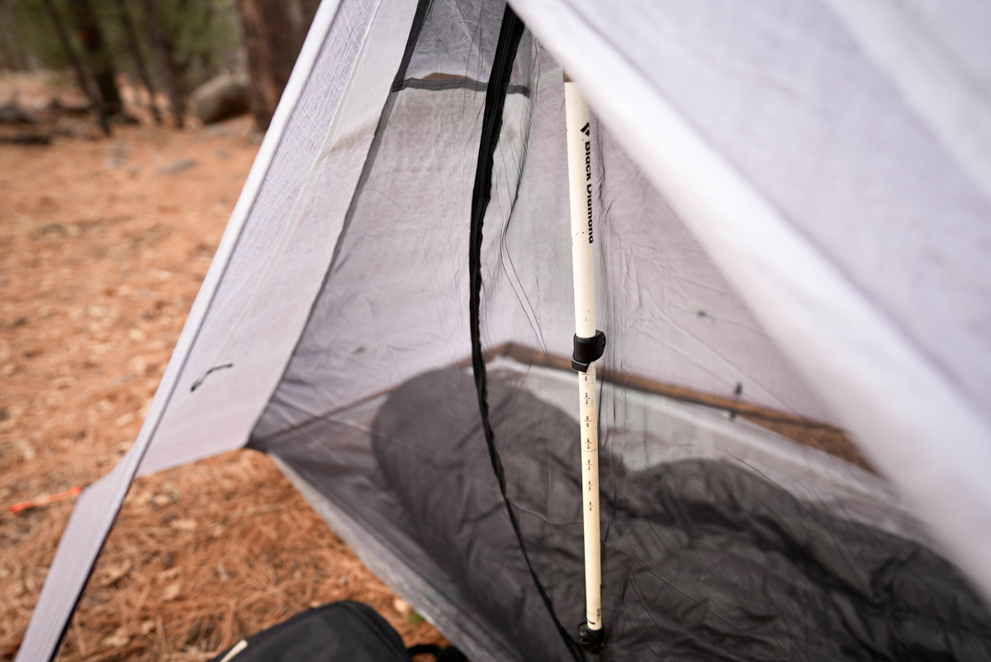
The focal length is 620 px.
1. How far off is pixel column 942, row 231 from the white trekking pole shaft near column 584, row 344 (inches)? Answer in JSON.
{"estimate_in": 12.4}
2. Check whether the white trekking pole shaft lies at a greater depth than pixel column 851, row 394. Answer in JSON.
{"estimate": true}
3. Looking at this photo, what's the depth of pixel column 942, row 231 (inches)? Answer in JSON.
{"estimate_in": 15.7}
4. Can you measure pixel column 989, row 31 to pixel column 851, row 394 (inches)? Answer in JSON.
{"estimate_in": 9.9}
5. Does pixel column 523, row 286 or pixel column 989, row 31 sit farther from the camera? Answer in JSON.
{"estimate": "pixel column 523, row 286"}
